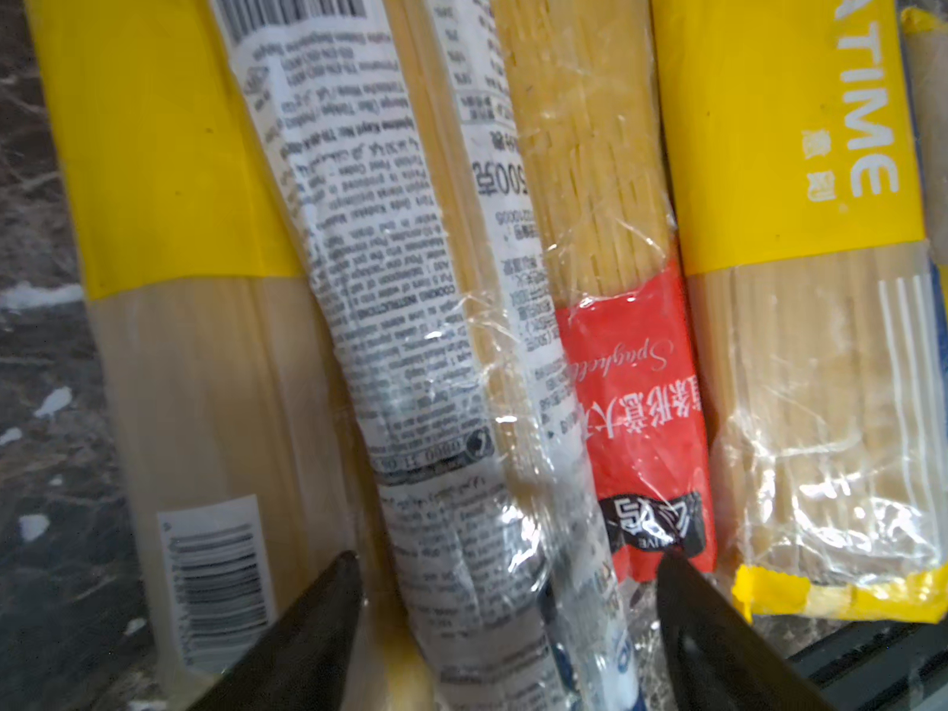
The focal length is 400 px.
Relative to the end effector, the red-ended pack falls on the right.
The approach-axis offset between the TCP and the red-ended pack is 54mm.
In this camera frame, the fingers aim at the red-ended pack once they move up.
